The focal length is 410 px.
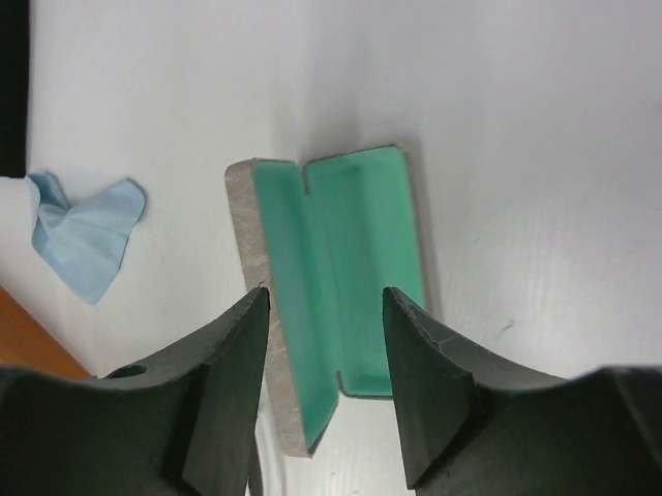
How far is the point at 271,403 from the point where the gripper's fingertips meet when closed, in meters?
0.090

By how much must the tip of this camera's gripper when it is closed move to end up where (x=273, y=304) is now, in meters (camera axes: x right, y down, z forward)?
(-0.026, 0.010, 0.047)

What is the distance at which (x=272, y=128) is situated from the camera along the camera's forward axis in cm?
27.1

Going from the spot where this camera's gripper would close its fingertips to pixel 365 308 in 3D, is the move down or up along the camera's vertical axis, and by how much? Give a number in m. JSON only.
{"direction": "down", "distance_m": 0.023}

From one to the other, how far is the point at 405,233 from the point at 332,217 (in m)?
0.049

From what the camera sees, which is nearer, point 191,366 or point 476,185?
point 191,366

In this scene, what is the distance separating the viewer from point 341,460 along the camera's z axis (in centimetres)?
30.1

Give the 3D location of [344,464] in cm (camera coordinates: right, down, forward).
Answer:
(1.0, 16.1, 30.1)

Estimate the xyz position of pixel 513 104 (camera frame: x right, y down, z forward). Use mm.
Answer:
(101, -80, 221)

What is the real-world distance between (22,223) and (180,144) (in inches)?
7.80

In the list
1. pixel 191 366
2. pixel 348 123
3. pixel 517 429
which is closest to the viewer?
pixel 517 429

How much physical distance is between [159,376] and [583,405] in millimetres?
62

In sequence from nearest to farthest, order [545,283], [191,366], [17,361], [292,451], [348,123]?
1. [191,366]
2. [292,451]
3. [545,283]
4. [348,123]
5. [17,361]

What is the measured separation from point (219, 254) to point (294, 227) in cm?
9.7

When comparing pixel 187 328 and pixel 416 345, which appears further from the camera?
pixel 187 328

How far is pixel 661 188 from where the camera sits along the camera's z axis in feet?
0.674

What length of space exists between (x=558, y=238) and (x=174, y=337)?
0.291m

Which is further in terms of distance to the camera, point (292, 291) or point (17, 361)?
point (17, 361)

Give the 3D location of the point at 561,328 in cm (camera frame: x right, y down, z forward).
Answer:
(13.4, 4.6, 23.4)

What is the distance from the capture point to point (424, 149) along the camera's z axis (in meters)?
0.241

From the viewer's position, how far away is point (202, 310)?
0.319 meters

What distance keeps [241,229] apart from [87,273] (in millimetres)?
232

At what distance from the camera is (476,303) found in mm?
247

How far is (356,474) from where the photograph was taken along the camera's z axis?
29.9cm

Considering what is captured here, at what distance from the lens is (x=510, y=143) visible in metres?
0.225

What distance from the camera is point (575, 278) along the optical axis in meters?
0.226

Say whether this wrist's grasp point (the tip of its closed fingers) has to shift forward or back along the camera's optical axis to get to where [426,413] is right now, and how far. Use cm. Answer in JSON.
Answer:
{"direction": "back", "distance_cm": 7.3}
